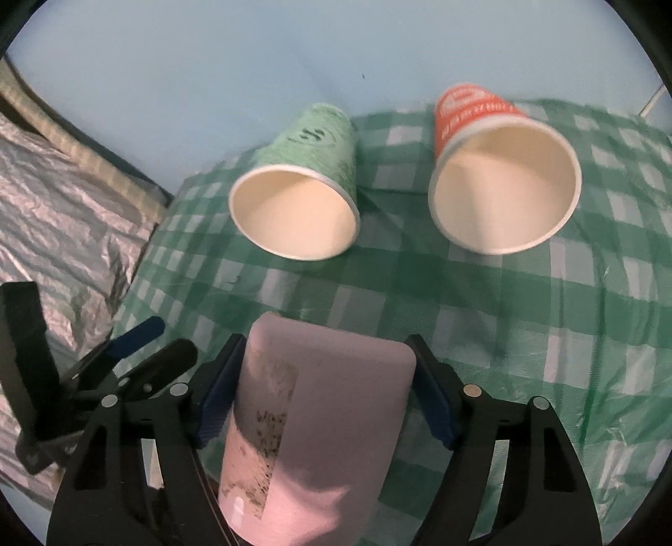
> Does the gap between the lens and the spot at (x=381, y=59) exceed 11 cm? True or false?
True
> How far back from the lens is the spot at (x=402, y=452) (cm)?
11.0 cm
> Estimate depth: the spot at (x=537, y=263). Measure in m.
0.117 m
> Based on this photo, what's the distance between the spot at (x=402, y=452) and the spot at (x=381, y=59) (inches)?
13.0 in
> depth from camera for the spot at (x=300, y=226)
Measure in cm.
19.6 cm
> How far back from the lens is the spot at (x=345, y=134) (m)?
0.183 m
